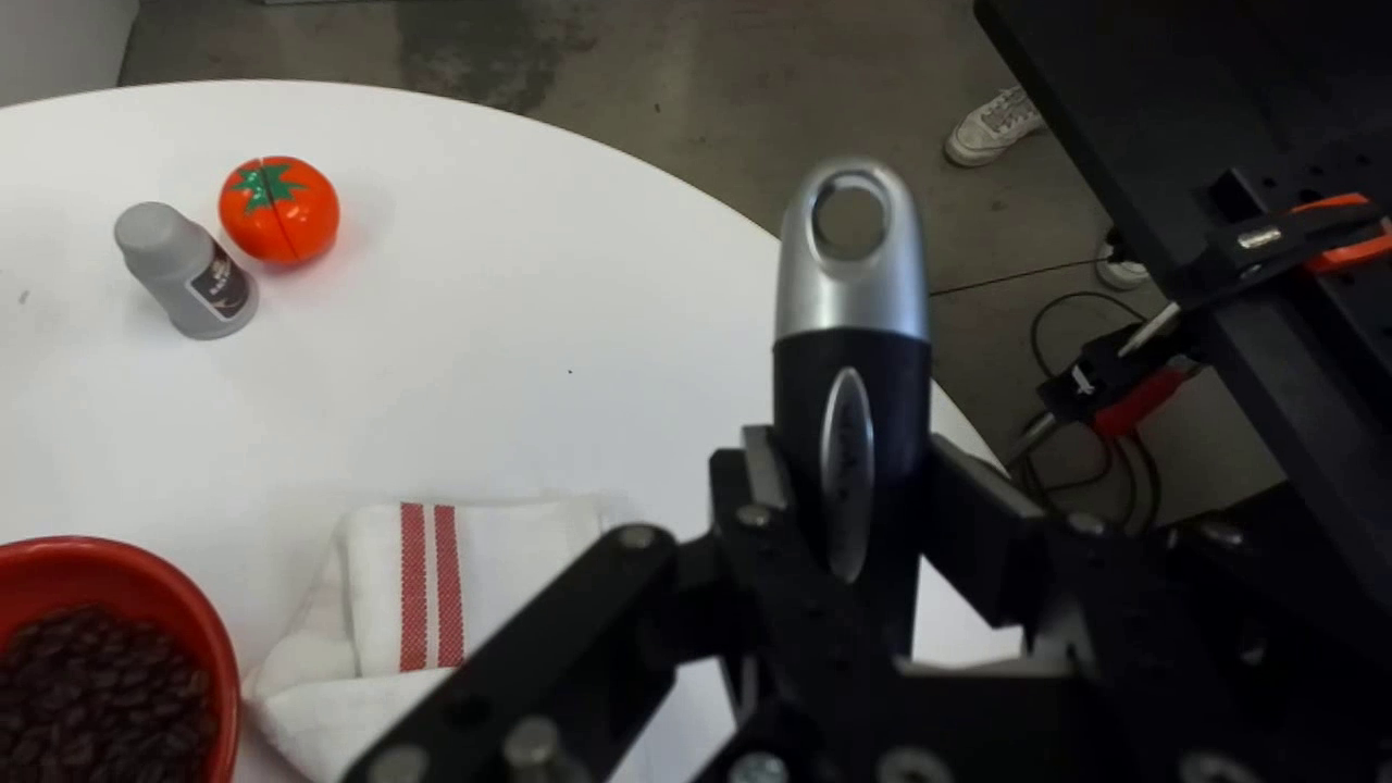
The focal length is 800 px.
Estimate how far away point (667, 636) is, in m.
0.118
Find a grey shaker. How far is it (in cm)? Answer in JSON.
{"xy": [184, 272], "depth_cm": 38.2}
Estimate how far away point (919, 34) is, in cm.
186.7
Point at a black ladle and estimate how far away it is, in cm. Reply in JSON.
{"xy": [853, 358], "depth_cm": 14.8}
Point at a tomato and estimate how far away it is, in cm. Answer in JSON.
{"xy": [281, 211], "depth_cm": 41.5}
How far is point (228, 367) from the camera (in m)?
0.420
